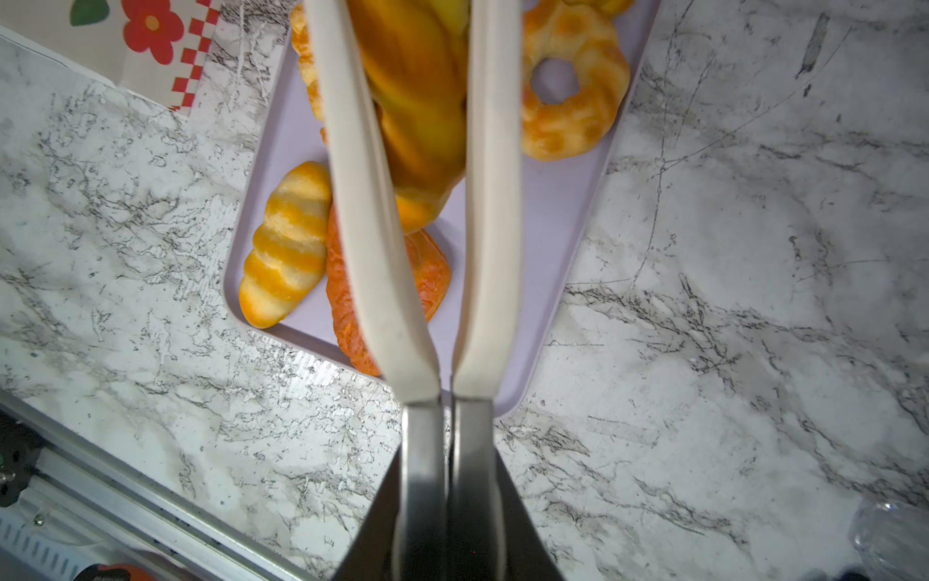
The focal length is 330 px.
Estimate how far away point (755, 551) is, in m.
0.265
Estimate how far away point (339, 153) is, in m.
0.062
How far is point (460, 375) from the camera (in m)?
0.065
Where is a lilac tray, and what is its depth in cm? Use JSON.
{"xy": [559, 184], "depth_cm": 26.2}
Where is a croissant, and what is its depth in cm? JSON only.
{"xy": [285, 263], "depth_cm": 24.8}
